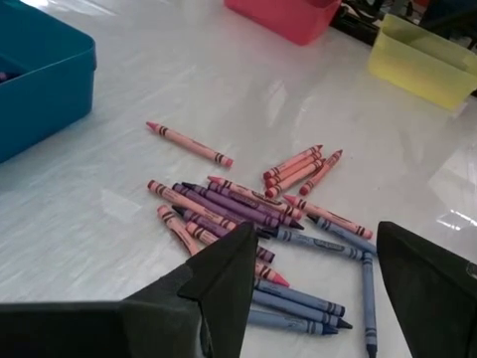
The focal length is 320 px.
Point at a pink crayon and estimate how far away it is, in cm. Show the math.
Location: (183, 140)
Endpoints: (146, 122), (231, 164)
Span in pixels = sqrt((231 - 146)**2 + (164 - 122)**2) = 95 px
Actual span ~ 9.4 cm
Depth = focal length * actual span / span in pixels = 320 * 9.4 / 95 = 31.7 cm
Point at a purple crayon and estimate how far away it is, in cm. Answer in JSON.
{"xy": [282, 218], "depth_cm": 28.5}
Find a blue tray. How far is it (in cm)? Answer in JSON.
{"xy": [22, 43], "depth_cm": 29.9}
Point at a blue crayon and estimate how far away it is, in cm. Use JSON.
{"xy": [276, 289], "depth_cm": 23.6}
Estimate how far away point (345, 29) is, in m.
0.673
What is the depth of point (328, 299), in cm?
25.5
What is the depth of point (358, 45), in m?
0.661
